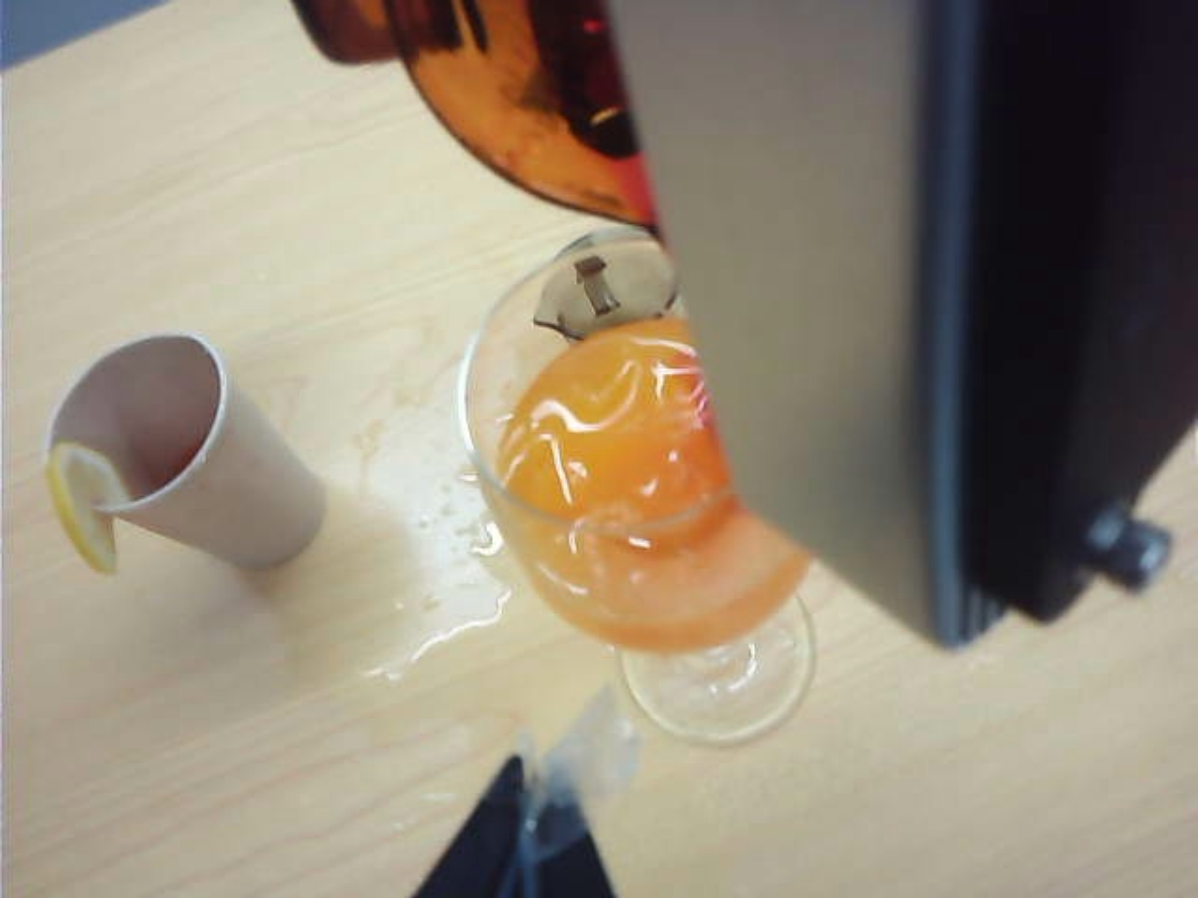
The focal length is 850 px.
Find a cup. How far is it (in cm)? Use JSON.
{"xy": [214, 477], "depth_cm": 31.4}
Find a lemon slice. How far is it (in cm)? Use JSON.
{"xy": [81, 476], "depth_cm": 29.7}
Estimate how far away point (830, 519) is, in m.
0.068
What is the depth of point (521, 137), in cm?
11.5
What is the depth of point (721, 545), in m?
0.172
